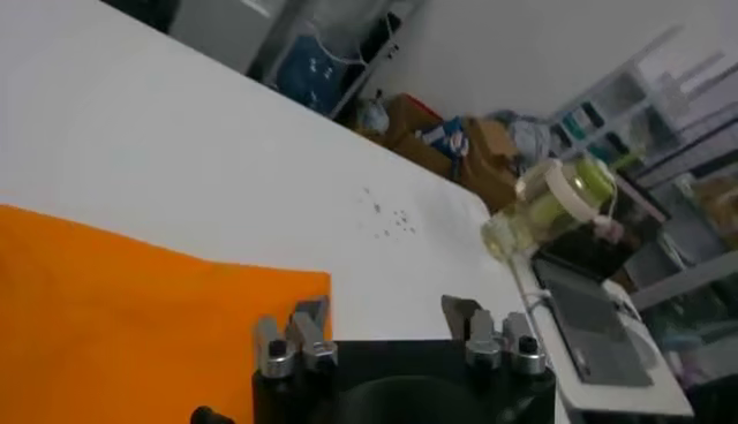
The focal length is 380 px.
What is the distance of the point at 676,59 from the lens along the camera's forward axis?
84.30 inches

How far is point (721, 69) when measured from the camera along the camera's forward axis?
2135 millimetres

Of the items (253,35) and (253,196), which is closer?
(253,196)

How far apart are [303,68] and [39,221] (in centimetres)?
151.7

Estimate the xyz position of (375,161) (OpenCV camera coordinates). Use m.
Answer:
(0.005, -0.089, 0.633)

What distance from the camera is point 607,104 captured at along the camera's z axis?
2202mm

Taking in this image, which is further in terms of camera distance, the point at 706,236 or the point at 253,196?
the point at 706,236

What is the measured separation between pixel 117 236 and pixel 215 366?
125 mm

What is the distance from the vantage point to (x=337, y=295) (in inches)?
16.66

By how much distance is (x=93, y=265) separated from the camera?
0.881 ft

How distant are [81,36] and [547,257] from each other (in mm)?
852

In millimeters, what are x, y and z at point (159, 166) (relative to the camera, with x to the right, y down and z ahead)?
(-208, -48, 367)

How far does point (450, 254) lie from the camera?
62.6cm

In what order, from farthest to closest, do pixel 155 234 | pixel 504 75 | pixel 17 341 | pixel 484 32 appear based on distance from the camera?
pixel 504 75 > pixel 484 32 > pixel 155 234 > pixel 17 341

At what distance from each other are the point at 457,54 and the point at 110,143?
196.0 cm

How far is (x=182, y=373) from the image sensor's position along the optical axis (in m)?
0.27

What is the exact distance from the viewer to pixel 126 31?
17.06 inches
